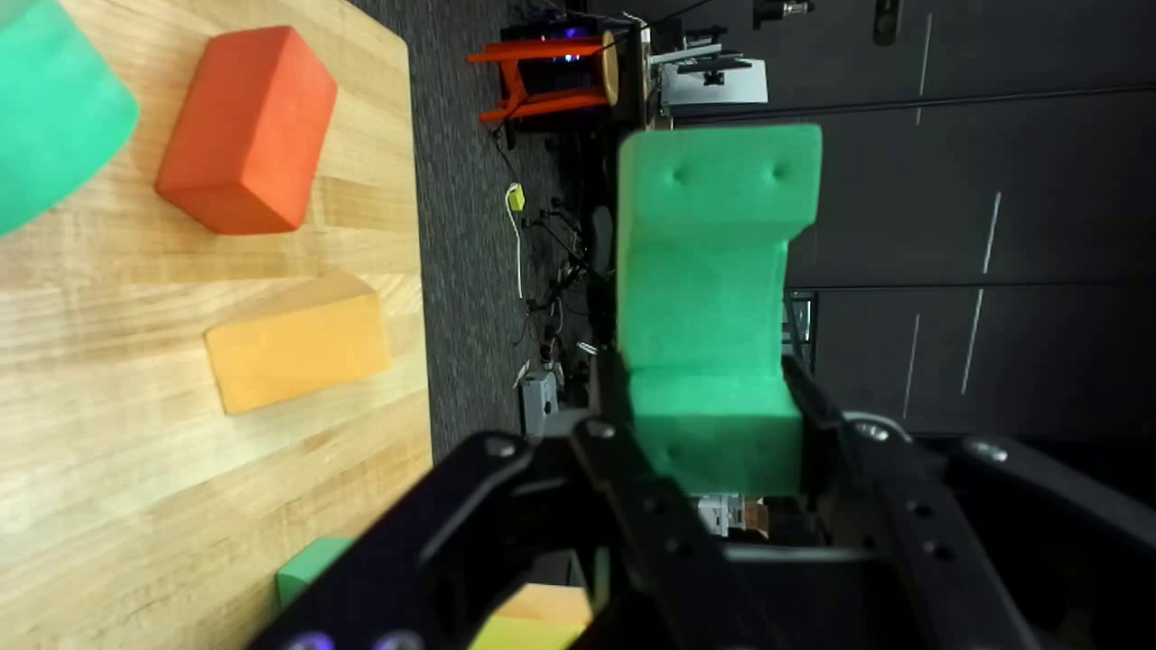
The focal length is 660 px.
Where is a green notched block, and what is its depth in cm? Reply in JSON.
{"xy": [705, 297], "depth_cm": 15.2}
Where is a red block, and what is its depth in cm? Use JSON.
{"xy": [248, 134], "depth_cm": 23.7}
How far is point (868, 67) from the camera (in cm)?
438.0
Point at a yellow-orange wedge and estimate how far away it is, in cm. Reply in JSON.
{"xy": [297, 344], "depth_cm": 27.9}
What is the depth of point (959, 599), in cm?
7.6
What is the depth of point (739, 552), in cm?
9.5
